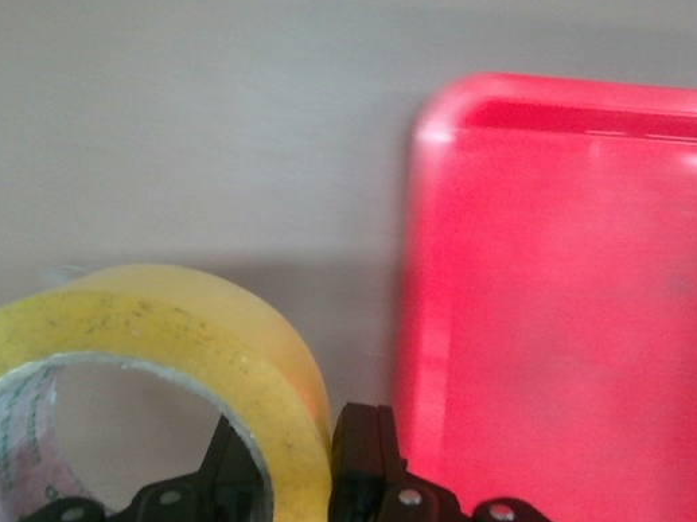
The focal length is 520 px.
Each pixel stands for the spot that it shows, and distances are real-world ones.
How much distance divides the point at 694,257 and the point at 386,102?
0.701ft

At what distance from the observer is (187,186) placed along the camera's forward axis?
0.919 feet

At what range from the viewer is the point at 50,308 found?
0.11 metres

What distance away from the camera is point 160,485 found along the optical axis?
10.2 centimetres

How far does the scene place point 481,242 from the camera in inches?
11.96

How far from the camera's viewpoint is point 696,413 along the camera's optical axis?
337 mm

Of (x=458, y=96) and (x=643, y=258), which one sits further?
(x=643, y=258)

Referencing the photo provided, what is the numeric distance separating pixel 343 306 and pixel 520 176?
12.6 centimetres

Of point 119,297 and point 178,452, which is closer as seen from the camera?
point 119,297

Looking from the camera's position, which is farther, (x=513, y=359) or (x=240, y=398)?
(x=513, y=359)

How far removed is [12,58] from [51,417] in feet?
0.66

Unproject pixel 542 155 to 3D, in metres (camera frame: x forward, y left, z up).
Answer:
(0.302, -0.112, 0.061)

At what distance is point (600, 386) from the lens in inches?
12.83

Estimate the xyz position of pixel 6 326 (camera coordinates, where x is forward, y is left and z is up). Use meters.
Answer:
(0.110, 0.074, -0.014)

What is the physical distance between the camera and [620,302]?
0.32 metres

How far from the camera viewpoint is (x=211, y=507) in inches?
4.26

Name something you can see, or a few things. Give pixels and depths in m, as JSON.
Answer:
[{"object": "red tray", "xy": [579, 347], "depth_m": 0.320}, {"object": "tape", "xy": [148, 327], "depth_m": 0.111}]

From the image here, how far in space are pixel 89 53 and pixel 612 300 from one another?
12.91 inches
